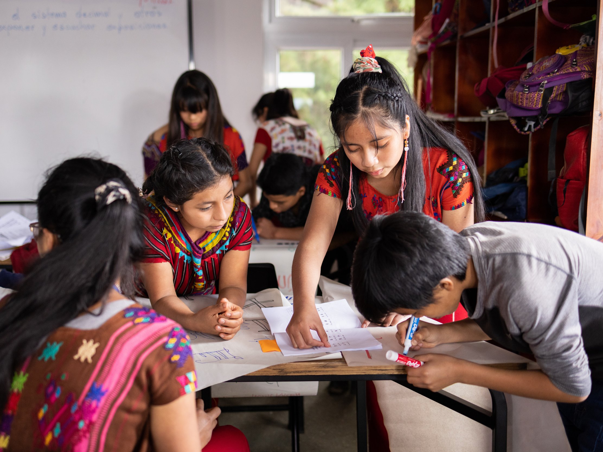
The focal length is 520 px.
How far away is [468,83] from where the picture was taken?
2782 millimetres

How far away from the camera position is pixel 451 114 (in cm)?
304

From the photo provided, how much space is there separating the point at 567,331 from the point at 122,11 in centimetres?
344

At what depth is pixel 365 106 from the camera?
129 cm

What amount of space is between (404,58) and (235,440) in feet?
12.2

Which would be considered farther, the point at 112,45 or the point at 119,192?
the point at 112,45

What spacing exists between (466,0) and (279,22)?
177 centimetres

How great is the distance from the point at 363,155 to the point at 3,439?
3.13 ft

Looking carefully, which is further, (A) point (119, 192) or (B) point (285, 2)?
(B) point (285, 2)

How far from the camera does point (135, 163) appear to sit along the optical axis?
3.67m

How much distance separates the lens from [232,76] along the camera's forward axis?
3.72 meters

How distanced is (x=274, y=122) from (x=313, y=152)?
1.01 feet

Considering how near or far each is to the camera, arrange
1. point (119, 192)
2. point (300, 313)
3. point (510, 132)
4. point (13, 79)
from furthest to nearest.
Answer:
point (13, 79) → point (510, 132) → point (300, 313) → point (119, 192)

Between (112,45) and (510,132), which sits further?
(112,45)

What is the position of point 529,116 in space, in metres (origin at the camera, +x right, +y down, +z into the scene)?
(0.83, -0.40, 1.91)

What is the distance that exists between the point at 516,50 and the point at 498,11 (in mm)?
210

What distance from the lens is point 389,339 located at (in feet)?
4.06

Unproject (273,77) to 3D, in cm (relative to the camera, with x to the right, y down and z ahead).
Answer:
(-23, -120, 418)

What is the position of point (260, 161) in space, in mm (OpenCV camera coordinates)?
(-259, -408, 3295)

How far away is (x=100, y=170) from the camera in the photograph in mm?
834

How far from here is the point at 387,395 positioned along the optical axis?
1346 mm

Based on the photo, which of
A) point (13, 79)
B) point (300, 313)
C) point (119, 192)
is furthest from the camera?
point (13, 79)

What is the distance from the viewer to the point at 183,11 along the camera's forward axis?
11.5 ft
